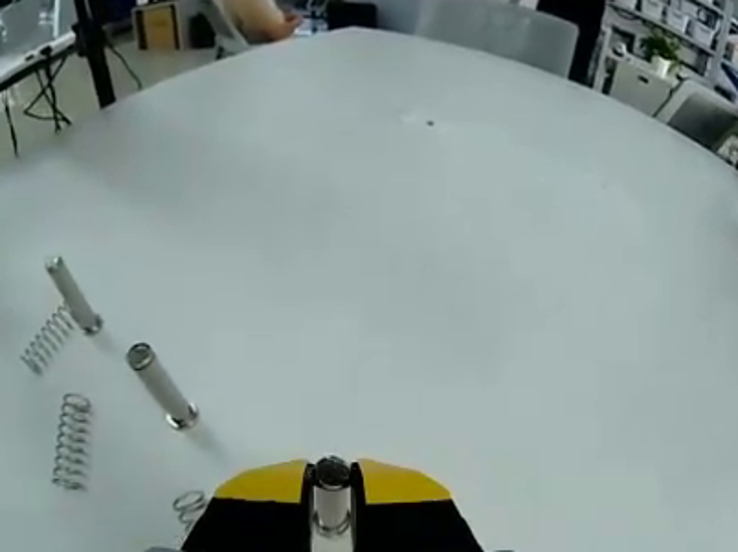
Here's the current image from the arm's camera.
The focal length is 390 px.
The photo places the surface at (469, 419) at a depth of 19 cm.
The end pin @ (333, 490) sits 11 cm from the camera.
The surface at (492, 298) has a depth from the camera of 25 cm.
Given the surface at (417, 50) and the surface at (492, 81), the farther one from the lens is the surface at (417, 50).
